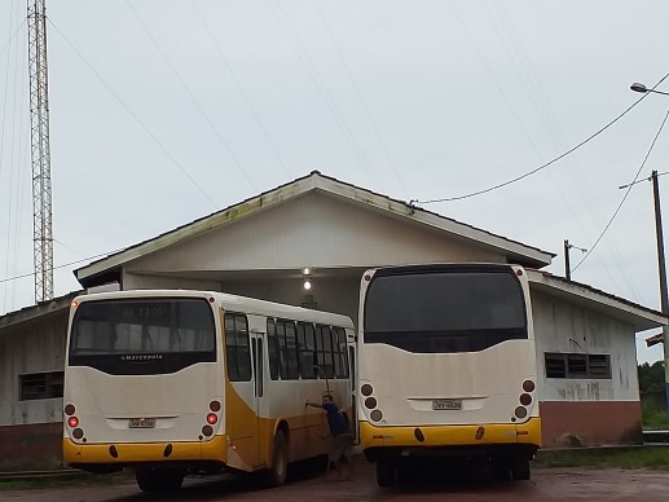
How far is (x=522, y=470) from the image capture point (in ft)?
59.5

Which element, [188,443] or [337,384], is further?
[337,384]

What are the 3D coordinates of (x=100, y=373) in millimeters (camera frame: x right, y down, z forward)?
(-3336, 1742, 16767)

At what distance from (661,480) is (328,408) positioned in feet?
18.3

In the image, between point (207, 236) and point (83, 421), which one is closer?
point (83, 421)

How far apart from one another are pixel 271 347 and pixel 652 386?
166ft

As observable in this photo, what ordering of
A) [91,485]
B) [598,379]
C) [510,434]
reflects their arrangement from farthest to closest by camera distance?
[598,379] → [91,485] → [510,434]

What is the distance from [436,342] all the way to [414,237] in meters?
9.17

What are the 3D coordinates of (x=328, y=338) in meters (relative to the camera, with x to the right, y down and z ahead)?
(-0.13, 1.71, 23.13)

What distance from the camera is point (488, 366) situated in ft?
53.0

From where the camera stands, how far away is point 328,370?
23.0m

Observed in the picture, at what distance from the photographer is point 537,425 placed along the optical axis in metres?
16.1

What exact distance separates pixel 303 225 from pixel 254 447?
8.01 m

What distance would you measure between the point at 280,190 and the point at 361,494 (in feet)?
29.4

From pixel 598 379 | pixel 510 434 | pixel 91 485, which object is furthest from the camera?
pixel 598 379

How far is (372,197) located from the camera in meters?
24.3

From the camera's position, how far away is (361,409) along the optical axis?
1632 centimetres

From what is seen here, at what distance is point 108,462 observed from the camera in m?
16.6

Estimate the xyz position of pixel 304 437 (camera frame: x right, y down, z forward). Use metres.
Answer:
(-0.54, 3.38, 21.33)

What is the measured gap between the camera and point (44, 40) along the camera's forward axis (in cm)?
5719

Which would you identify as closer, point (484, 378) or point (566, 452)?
point (484, 378)

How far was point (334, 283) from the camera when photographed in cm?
3002

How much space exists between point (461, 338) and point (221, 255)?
391 inches
